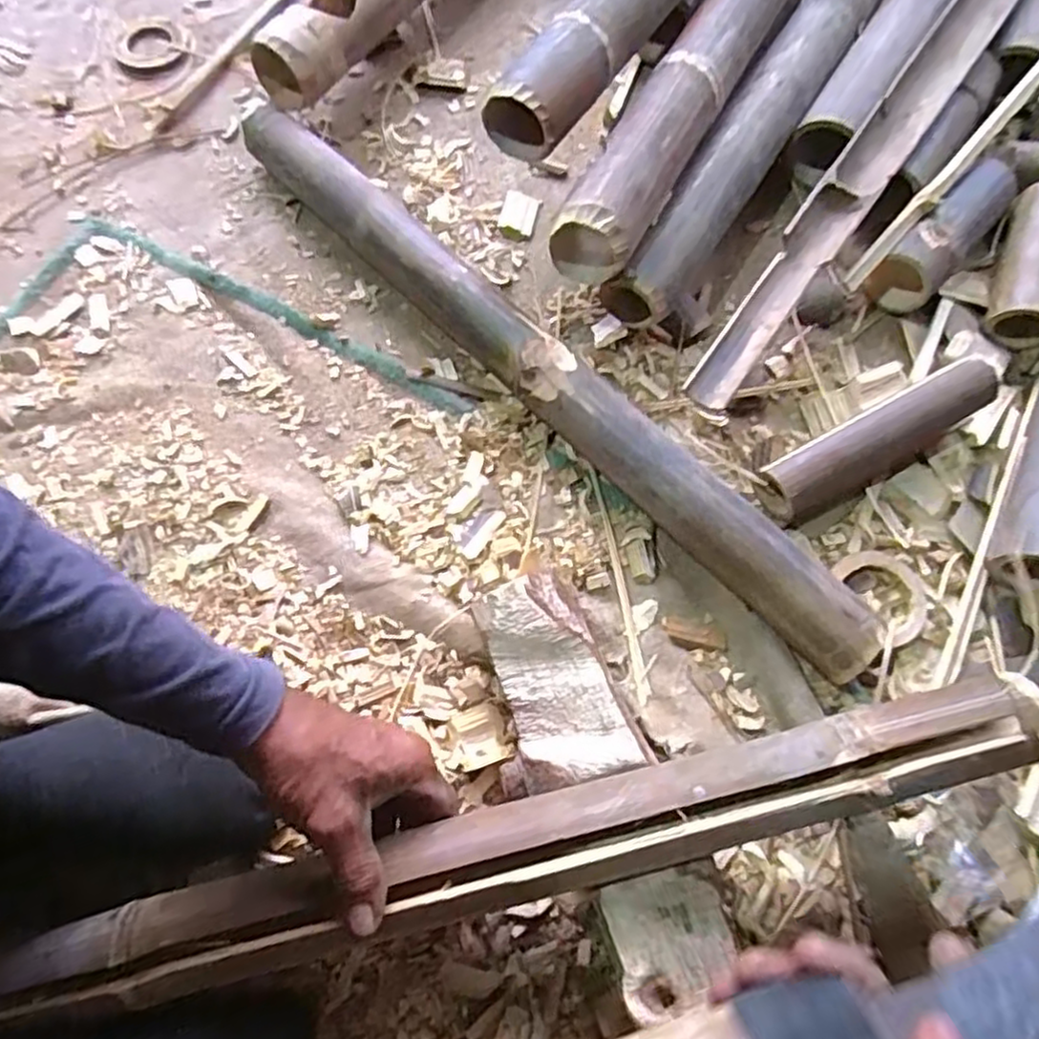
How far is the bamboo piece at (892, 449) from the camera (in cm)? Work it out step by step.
Edges: (765, 506), (998, 376)
Real span ~ 20.8 cm
Apparent span = sqrt((998 - 765)**2 + (506 - 376)**2) = 267 px
Focal length ~ 720 px
Depth = focal length * real span / apparent span = 720 * 20.8 / 267 = 56.1 cm
